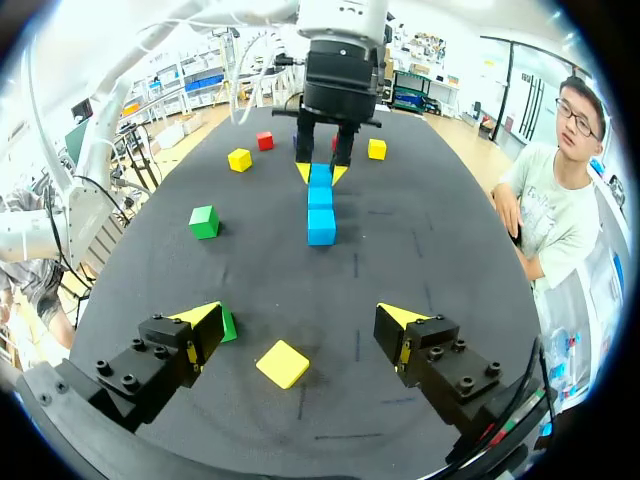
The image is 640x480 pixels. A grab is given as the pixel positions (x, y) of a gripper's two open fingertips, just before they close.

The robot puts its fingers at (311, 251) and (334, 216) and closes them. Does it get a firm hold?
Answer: Yes

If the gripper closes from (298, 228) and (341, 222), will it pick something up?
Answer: Yes

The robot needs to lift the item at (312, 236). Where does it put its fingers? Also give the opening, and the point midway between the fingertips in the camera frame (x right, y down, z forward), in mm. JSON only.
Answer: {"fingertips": [[300, 232], [342, 231]], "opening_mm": 50, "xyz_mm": [17, -1, 251]}

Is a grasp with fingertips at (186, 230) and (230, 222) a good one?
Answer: Yes

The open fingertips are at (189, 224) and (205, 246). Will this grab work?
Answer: No

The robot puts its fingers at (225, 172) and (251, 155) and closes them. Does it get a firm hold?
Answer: Yes

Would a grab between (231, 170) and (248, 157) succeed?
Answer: Yes

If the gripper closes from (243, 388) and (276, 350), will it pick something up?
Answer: No

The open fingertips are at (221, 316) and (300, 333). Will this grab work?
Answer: No

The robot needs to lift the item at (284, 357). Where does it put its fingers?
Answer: [[263, 348], [311, 385]]

